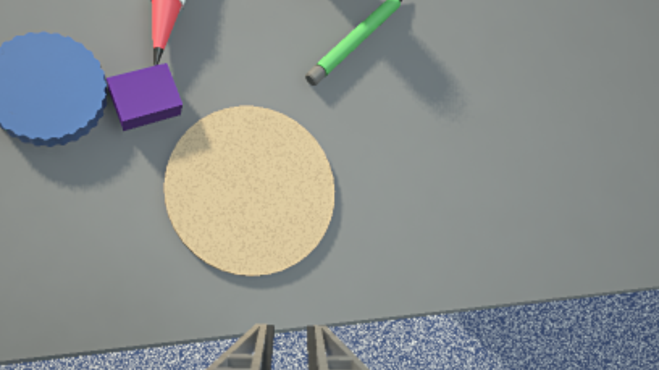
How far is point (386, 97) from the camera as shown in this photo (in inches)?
12.32

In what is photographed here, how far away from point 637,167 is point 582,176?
1.98 inches

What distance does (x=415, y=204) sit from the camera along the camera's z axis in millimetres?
304

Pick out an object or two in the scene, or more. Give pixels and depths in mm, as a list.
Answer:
- pen (354, 39): 303 mm
- cap (44, 89): 235 mm
- block (144, 96): 247 mm
- coaster (249, 191): 267 mm

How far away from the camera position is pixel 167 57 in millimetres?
271

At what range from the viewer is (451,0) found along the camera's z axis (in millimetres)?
346

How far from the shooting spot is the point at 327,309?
10.74 inches

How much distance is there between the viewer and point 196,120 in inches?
10.61

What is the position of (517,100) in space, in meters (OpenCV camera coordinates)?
(0.124, -0.056, 0.347)

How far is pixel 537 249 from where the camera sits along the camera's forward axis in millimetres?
327

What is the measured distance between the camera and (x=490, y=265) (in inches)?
12.31

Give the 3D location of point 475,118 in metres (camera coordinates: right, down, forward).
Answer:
(0.093, -0.042, 0.332)
